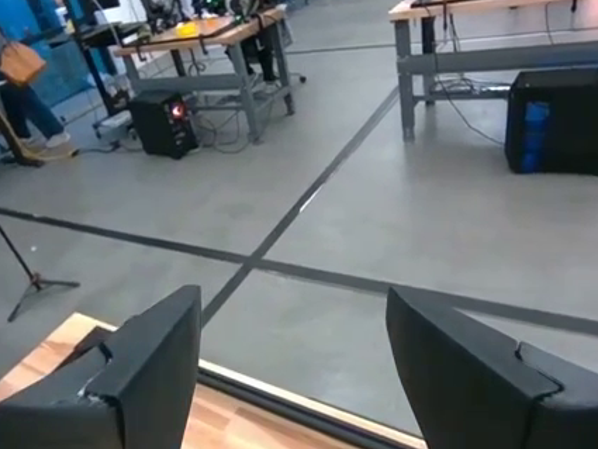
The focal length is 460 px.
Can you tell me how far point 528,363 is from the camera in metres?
0.07

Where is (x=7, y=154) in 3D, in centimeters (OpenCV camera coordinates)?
(-319.1, -77.3, 477.1)

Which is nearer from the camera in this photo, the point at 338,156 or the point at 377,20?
the point at 338,156

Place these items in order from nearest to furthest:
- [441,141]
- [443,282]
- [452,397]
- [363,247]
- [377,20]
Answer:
[452,397]
[443,282]
[363,247]
[441,141]
[377,20]

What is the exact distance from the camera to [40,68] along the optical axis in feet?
13.52

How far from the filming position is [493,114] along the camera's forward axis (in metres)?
3.41

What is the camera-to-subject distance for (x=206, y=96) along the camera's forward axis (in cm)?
415.3

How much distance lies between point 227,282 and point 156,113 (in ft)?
6.33

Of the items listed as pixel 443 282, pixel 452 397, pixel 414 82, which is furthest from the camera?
pixel 414 82

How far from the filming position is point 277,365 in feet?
6.13

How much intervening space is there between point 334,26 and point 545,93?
4341 millimetres

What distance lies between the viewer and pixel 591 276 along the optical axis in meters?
2.00

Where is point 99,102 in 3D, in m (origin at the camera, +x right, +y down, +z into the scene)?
(-2.521, -1.543, 5.611)

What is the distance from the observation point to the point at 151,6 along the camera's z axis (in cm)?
373.6

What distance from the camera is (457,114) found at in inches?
138.12

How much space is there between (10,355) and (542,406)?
2722 mm

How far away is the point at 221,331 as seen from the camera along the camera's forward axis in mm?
2081

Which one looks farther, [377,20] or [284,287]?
[377,20]

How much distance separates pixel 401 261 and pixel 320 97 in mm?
2510

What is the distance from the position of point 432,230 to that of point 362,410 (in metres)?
1.11

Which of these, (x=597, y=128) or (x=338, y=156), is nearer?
(x=597, y=128)

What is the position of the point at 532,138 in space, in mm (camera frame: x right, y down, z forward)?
(1262, -465, 2603)

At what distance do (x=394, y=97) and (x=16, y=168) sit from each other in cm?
375.8
